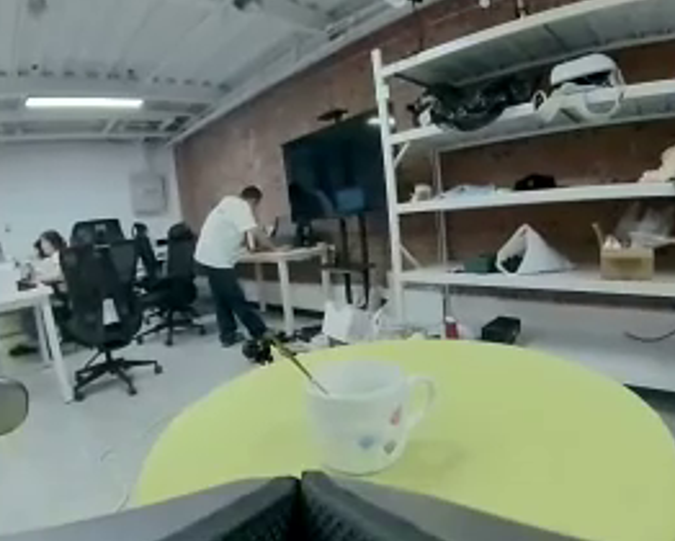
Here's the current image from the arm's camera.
the cup at 364,408 ↔ the spot at 220,269 distance (metres):
3.3
the spot at 217,336 ↔ the spot at 106,158 distance (metres):
4.3
the spot at 127,418 ↔ the spot at 191,452 distance (metres):
2.3
the spot at 166,83 ↔ the spot at 37,297 distance (metres):
3.7
depth to the cup at 364,408 (metres):
0.4
the spot at 106,158 z distance from camera (metres):
6.0
d_depth(the spot at 166,83, the spot at 220,269) (metres):
1.2
depth reading for the spot at 127,418 (metres):
2.3
